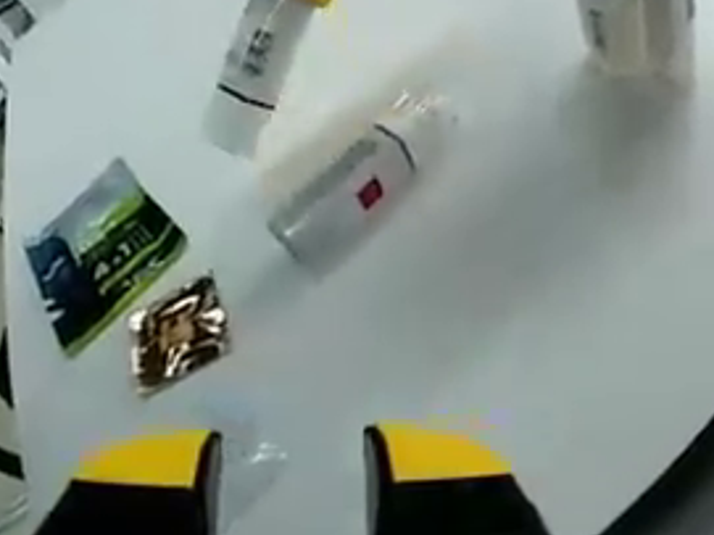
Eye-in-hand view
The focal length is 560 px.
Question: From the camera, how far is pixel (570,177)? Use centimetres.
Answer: Pixel (570,177) sits about 27.0 centimetres away.

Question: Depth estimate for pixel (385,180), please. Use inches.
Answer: Roughly 11.9 inches from the viewpoint.

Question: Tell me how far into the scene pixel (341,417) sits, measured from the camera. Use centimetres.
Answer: 25.0 centimetres, roughly.

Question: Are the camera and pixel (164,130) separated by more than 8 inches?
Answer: Yes

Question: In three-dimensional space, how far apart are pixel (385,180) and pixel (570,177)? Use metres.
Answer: Roughly 0.101 metres in a straight line.

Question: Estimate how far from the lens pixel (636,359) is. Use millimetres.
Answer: That's 212 millimetres.

